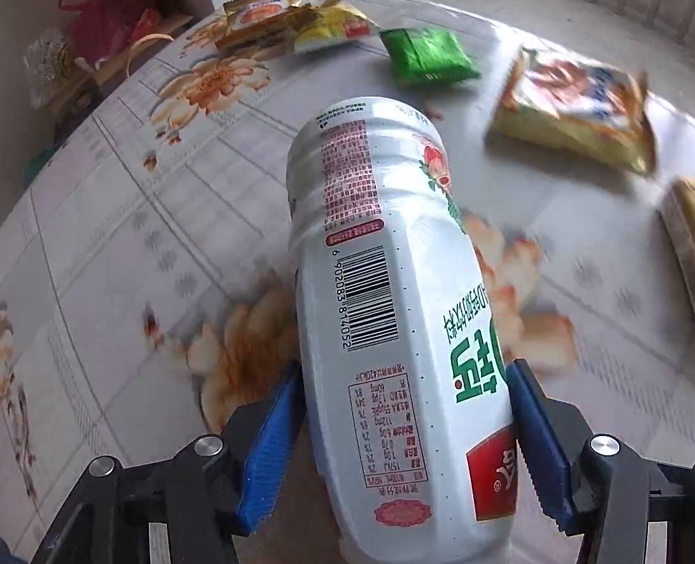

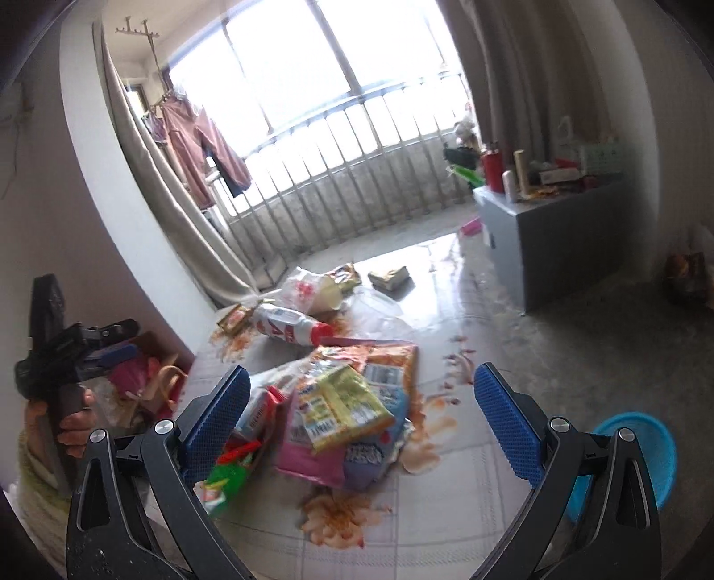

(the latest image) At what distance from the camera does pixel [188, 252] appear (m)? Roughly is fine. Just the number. 1.18
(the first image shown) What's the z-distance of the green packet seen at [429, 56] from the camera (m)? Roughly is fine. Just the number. 0.22
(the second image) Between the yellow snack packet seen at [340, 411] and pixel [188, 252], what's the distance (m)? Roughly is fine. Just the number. 1.31
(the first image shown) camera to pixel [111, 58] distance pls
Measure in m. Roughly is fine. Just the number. 0.76
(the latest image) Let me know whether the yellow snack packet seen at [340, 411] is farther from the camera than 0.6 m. nope
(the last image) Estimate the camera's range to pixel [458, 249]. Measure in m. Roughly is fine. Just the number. 0.53
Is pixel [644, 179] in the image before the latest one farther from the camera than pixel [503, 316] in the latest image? nope
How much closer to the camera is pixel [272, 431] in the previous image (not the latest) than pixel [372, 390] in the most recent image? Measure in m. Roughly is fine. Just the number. 0.21
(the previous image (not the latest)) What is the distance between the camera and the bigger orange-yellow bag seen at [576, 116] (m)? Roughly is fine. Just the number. 0.17
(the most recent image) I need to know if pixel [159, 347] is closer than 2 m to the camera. yep
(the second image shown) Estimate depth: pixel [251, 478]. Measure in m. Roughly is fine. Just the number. 0.28
